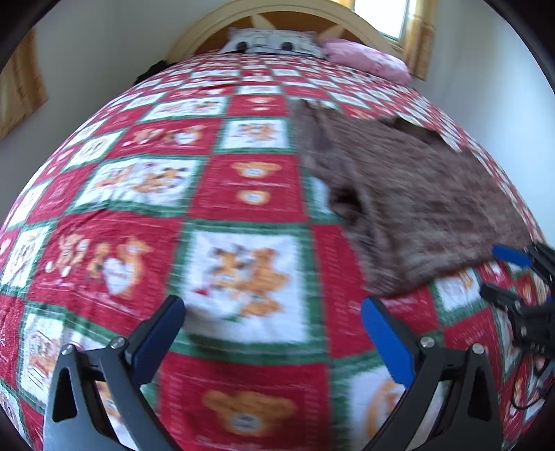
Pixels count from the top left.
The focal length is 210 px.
Q1. which of the surface at (170, 120) and the surface at (138, 221) does the camera see from farther away
A1. The surface at (170, 120) is farther.

Q2. How far away does the surface at (245, 54) sit from the point where this was shot, in inches? No need to be exact.
A2. The camera is 33 inches from the surface at (245, 54).

Q3. Tell me how far into the scene the surface at (276, 115) sits, measured from the camera. Use inches. No need to be exact.
A3. Somewhere near 11 inches.

Q4. Ranking the surface at (443, 269) and the surface at (207, 96) by distance from the camera, which comes out farther?
A4. Farther: the surface at (207, 96)

Q5. Say the depth of the surface at (123, 194). Use inches. No need to be exact.
A5. 6 inches or so.

Q6. How far is the surface at (138, 221) located from the surface at (170, 120), in inches? No need to be exact.
A6. It's about 8 inches.

